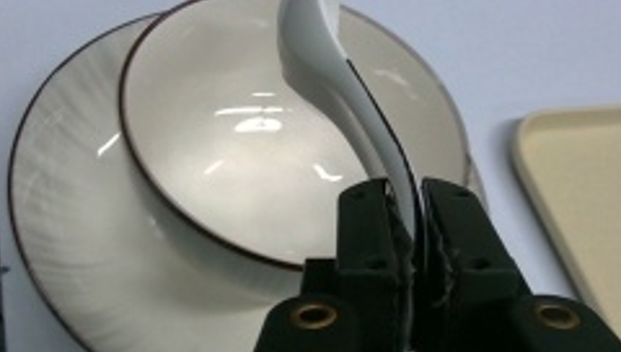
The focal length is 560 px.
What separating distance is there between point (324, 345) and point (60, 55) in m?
0.238

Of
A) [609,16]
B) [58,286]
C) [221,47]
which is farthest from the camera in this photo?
[609,16]

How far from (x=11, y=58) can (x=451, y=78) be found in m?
0.222

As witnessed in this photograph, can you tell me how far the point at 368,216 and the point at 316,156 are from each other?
148 millimetres

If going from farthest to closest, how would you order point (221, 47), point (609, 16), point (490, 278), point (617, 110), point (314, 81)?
point (609, 16) > point (617, 110) > point (221, 47) > point (314, 81) > point (490, 278)

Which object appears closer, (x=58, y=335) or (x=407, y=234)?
(x=407, y=234)

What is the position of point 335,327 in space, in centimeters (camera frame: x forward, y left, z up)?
(7.0, -0.3, -1.9)

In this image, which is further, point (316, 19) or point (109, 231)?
point (109, 231)

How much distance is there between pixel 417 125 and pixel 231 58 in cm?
7.3

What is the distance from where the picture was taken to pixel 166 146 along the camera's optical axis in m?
0.207

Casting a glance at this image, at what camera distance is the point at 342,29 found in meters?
0.217

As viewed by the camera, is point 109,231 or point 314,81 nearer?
point 314,81

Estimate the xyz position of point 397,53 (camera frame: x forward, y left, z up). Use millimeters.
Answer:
(215, -33, 47)

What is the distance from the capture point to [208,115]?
217 millimetres

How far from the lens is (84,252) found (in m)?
0.201

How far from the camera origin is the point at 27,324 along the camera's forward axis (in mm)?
197

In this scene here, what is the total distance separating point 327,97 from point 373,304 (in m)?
0.056

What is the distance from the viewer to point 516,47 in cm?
36.0

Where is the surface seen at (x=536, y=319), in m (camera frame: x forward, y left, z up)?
(0.069, -0.029, -0.018)

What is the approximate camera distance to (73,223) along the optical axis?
8.07 inches

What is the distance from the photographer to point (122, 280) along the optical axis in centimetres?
20.1

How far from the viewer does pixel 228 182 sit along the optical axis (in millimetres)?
231

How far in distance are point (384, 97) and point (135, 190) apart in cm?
9.9
